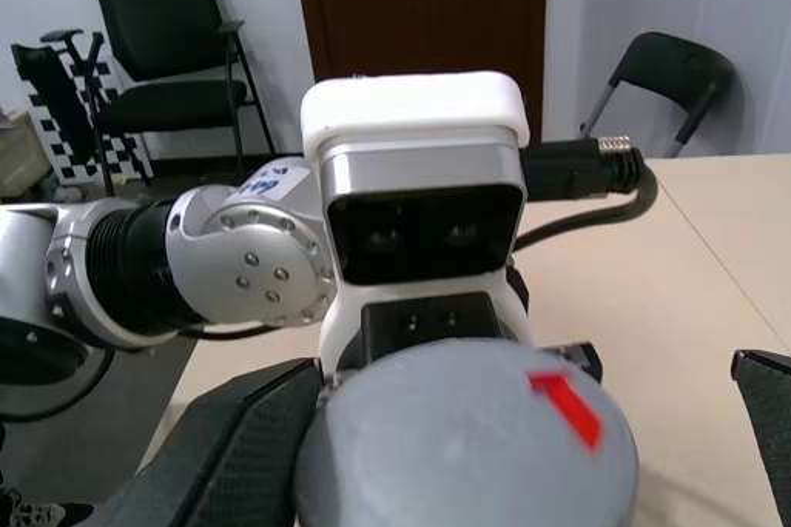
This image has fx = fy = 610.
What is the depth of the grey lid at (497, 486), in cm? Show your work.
Physical span ≈ 4.5 cm
Edge pixels: (296, 486), (634, 486)
Span in pixels = 634 − 296 = 338 px
Distance from the camera = focal length × physical span / span in pixels = 610 × 4.5 / 338 = 8.1 cm
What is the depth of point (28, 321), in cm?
23.9
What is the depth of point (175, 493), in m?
0.059
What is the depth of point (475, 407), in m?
0.085
